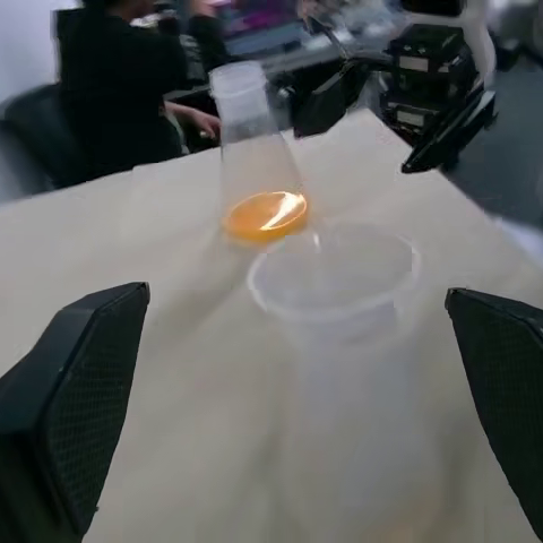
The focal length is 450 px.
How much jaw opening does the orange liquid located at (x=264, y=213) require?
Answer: My estimate is 5cm.
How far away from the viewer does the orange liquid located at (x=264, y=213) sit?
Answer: Close to 47cm.
